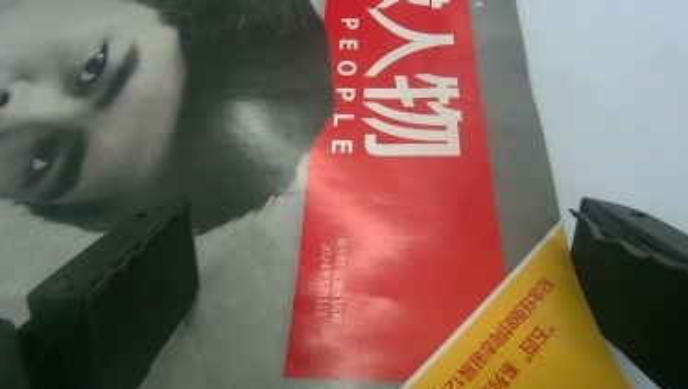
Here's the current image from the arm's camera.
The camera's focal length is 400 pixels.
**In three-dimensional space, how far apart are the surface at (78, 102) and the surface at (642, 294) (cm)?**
14.3

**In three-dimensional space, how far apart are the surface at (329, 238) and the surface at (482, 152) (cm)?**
5.1

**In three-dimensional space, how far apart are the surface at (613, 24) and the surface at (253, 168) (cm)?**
12.9

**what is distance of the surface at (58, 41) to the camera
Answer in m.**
0.133

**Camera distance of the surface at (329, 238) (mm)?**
92

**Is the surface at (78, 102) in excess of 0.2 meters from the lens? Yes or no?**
No.

